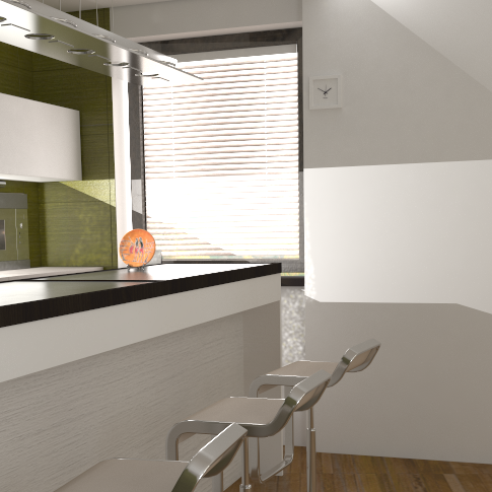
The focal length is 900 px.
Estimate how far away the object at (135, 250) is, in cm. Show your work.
Endpoints: (137, 228), (137, 267)
Actual span ≈ 18.3 cm
Apparent span = 267 - 228 = 39 px
Depth = focal length × actual span / apparent span = 900 × 18.3 / 39 = 422.3 cm
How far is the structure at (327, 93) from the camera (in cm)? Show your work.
Endpoints: (325, 76), (325, 109)
Actual span ≈ 18.0 cm
Apparent span = 109 - 76 = 33 px
Depth = focal length × actual span / apparent span = 900 × 18.0 / 33 = 490.9 cm
